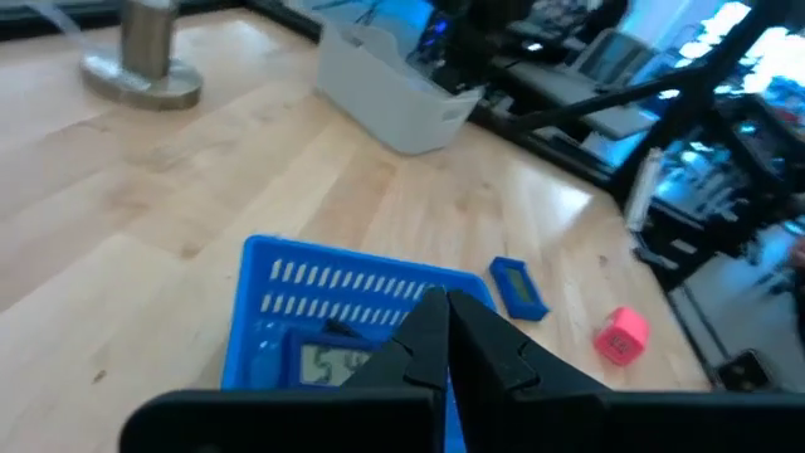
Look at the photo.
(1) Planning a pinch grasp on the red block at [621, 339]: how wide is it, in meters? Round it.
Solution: 0.05 meters.
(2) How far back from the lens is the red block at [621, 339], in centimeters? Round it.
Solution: 35 centimeters.
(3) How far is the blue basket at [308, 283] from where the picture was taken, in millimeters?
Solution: 242 millimeters.
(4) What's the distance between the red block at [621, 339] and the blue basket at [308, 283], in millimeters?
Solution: 279 millimeters.
